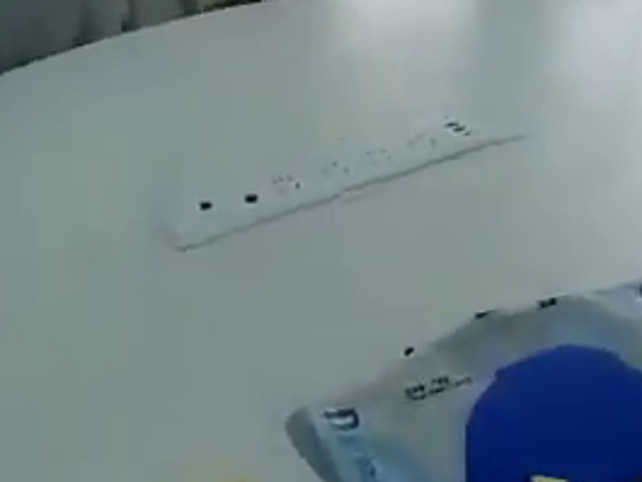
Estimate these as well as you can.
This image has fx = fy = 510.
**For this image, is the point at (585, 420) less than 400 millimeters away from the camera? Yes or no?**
Yes

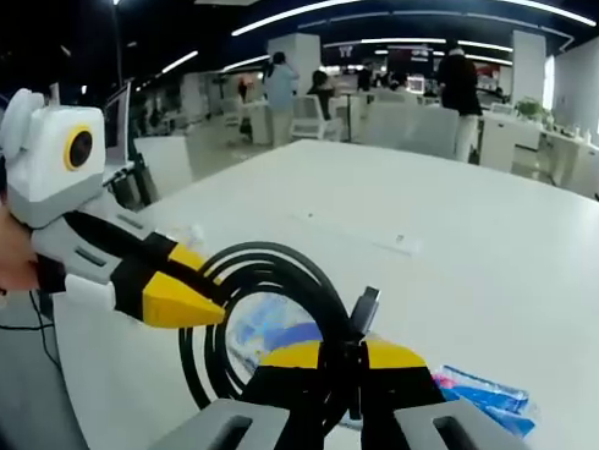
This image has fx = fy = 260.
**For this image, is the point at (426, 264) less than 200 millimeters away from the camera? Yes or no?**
No

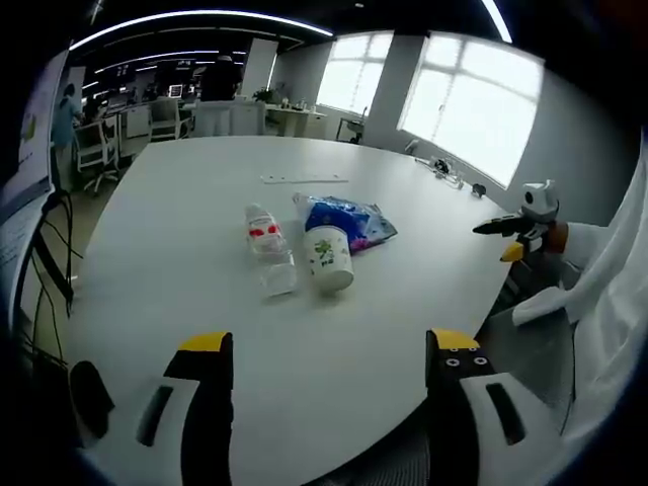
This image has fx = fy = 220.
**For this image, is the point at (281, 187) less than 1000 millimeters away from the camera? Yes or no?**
Yes

